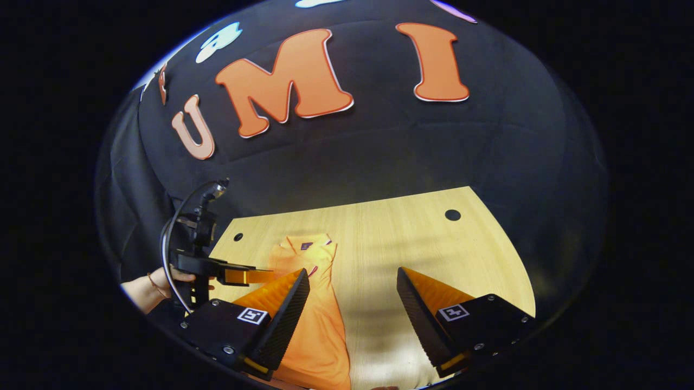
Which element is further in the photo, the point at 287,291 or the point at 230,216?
the point at 230,216

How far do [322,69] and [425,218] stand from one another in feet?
1.791

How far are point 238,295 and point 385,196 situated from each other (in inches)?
24.81

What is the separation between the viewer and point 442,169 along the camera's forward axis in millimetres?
497

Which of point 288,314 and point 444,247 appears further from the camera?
point 444,247

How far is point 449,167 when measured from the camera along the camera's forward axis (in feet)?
1.594

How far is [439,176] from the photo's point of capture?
0.519 m

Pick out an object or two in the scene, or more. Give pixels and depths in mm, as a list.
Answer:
- shirt [316,303]: 335 mm
- black booth wall [352,151]: 481 mm

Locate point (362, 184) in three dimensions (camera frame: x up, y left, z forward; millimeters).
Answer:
(57, -49, 574)

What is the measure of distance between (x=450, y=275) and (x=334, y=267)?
0.966 ft

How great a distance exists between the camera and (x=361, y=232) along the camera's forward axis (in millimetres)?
518

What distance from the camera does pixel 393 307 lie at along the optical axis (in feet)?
0.951

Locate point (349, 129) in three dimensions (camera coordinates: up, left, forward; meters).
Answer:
(0.210, -0.004, 0.426)

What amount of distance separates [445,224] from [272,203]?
647 millimetres

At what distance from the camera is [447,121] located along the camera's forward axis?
1.205 ft

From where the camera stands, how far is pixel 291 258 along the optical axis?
0.479m

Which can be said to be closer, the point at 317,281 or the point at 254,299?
the point at 254,299

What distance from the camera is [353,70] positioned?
295 mm
